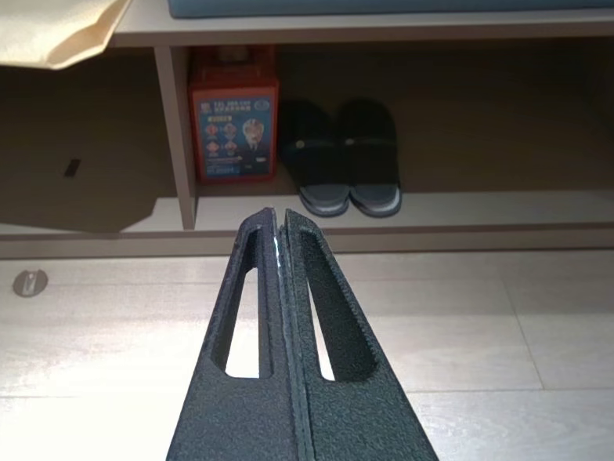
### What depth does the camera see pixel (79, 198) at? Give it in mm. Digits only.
837

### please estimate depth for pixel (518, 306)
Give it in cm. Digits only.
87.6

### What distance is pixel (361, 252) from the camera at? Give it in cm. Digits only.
91.0

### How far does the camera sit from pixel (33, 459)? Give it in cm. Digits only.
64.1

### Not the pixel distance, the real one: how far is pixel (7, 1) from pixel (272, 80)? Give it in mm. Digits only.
370

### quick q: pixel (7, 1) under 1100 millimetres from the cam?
Yes.

